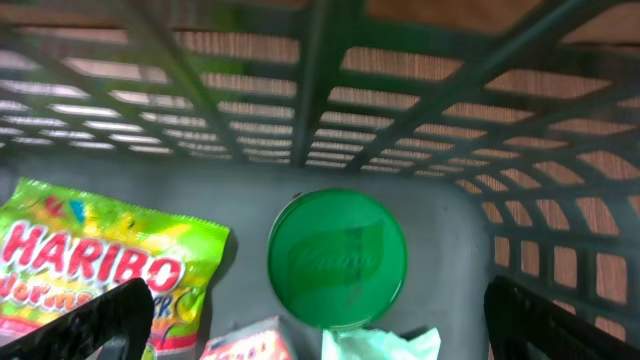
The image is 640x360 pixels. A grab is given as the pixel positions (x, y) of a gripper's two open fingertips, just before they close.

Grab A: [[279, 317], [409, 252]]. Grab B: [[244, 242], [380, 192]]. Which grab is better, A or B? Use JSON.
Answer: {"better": "A", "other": "blocked"}

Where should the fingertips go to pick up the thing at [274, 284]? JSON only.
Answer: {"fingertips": [[250, 267], [405, 225]]}

